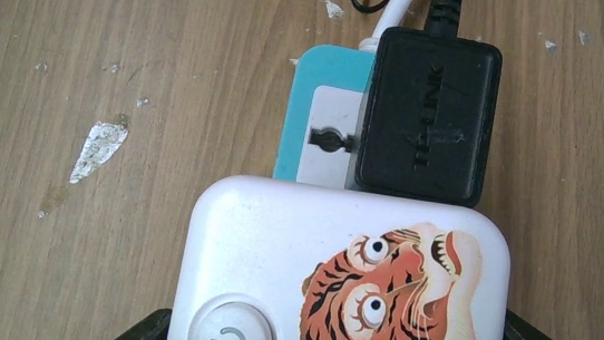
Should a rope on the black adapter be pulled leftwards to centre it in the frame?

yes

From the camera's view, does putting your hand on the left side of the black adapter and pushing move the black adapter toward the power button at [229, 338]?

no

